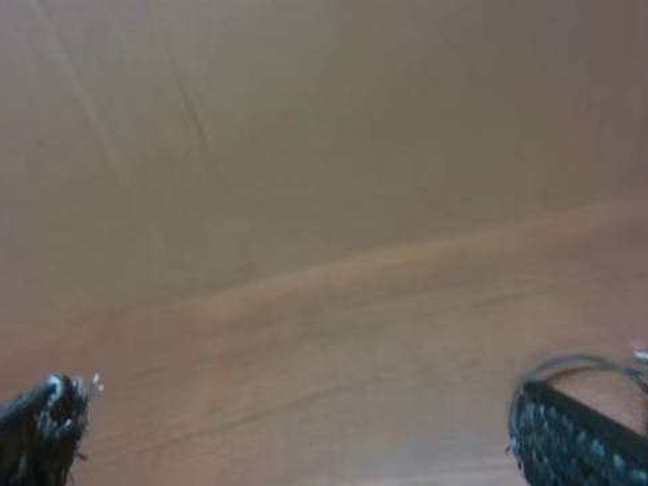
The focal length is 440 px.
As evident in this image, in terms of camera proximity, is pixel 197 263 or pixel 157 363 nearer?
pixel 157 363

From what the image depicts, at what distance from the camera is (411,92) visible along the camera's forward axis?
23.87 inches

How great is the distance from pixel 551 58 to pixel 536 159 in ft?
0.48

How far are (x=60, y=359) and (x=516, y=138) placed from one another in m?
0.80

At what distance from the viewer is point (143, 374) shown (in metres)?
0.62

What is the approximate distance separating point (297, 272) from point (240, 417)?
26.3 cm

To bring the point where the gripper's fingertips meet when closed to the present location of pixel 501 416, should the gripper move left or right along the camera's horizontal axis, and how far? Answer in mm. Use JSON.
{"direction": "right", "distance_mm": 181}

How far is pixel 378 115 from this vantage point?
62.2 cm

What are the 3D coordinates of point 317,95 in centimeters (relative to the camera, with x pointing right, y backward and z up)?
(-0.9, -60.2, 20.3)

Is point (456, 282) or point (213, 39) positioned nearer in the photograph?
point (213, 39)

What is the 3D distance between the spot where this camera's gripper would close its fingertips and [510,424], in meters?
0.41

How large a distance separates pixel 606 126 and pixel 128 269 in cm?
78.9

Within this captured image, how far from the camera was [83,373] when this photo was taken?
2.154ft

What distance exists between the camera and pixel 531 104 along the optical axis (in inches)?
24.62

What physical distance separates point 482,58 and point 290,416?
20.32 inches

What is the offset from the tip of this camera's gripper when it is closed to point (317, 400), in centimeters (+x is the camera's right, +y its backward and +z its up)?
(-0.3, -41.7, -14.9)

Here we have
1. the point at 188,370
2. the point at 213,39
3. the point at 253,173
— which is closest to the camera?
the point at 213,39

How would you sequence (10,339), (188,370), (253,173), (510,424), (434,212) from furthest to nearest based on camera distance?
(10,339), (434,212), (253,173), (188,370), (510,424)

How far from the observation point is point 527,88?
61.2cm

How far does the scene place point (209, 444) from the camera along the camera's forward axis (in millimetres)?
500

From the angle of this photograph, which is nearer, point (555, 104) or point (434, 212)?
point (555, 104)

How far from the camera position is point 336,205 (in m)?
0.70

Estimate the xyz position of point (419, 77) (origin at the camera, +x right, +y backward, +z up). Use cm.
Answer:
(12.8, -59.6, 22.4)

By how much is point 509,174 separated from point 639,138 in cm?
18.8

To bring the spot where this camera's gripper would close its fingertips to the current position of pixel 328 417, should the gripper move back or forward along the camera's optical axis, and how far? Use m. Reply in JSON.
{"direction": "forward", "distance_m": 0.395}

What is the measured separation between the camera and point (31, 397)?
0.08 m

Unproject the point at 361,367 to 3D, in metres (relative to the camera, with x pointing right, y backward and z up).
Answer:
(0.044, -0.534, -0.151)
